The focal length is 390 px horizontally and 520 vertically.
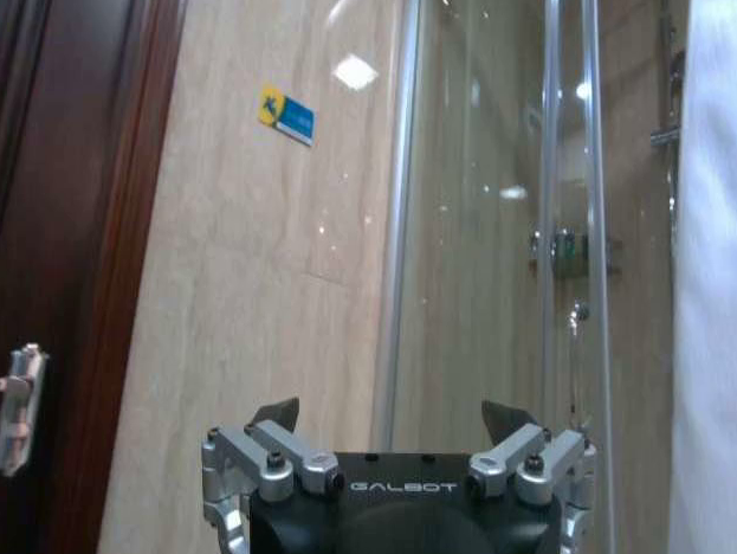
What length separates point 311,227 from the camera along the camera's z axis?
2.658 ft

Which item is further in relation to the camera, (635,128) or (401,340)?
(635,128)

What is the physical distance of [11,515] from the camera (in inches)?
22.45

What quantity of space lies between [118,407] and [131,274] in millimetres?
149

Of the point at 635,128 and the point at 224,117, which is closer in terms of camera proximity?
the point at 224,117

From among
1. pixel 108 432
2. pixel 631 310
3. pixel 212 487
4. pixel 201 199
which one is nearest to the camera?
pixel 212 487

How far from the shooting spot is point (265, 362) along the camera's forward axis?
720 mm

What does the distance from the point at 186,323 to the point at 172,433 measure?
0.13 meters

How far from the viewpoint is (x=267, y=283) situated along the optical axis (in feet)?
2.43

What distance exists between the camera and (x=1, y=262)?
595mm

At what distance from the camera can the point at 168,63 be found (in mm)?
656

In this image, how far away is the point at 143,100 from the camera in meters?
0.63

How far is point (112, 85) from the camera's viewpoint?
0.69 meters

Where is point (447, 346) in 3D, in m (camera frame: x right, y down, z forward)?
(0.174, 0.113, 0.836)

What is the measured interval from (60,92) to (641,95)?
5.292 ft

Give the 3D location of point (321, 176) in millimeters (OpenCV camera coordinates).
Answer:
(-100, -160, 835)

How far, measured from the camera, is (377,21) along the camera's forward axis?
3.201 feet

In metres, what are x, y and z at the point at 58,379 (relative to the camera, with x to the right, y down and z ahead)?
(-0.483, 0.120, 0.604)

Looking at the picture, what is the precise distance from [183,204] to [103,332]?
196 millimetres

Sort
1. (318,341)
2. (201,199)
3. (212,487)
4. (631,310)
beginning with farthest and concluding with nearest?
1. (631,310)
2. (318,341)
3. (201,199)
4. (212,487)

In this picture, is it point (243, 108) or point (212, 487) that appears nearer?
point (212, 487)

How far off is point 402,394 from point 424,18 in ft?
2.45

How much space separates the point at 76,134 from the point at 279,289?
1.295 ft
